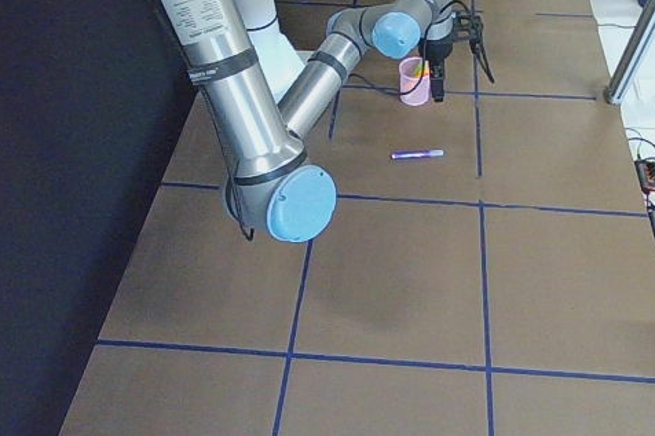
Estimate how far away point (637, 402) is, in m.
0.971
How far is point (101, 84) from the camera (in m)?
1.129
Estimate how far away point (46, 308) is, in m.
1.017
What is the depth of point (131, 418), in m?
0.954
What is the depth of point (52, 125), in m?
0.975
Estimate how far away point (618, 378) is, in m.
0.995
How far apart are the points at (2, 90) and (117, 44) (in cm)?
39.7
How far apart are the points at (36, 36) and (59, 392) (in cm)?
72.9
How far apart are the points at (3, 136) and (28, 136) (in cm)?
6.1
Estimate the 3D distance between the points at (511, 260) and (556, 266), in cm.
10.1
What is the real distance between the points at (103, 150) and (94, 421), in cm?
58.8
